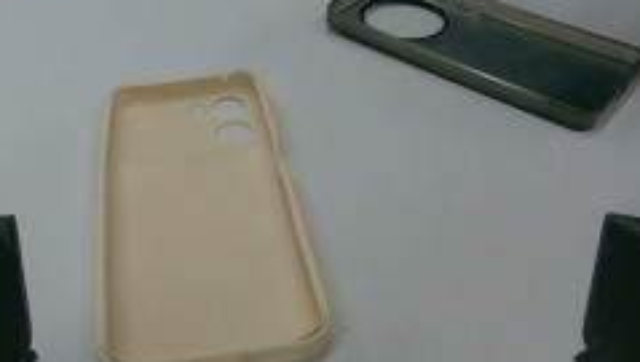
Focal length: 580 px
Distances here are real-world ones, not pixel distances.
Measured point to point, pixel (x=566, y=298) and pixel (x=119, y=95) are 0.227 meters apart.
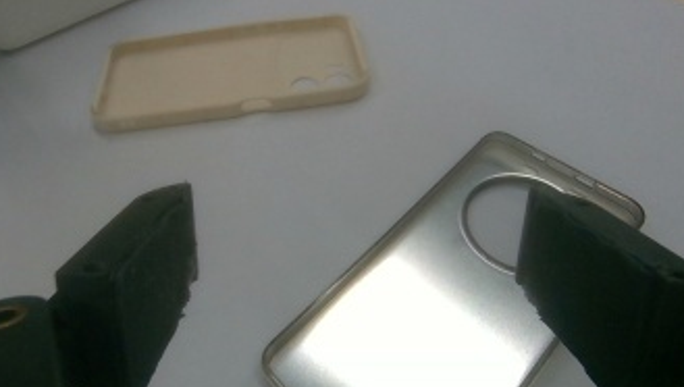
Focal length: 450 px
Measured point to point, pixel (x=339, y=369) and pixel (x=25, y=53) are 0.310 meters apart.
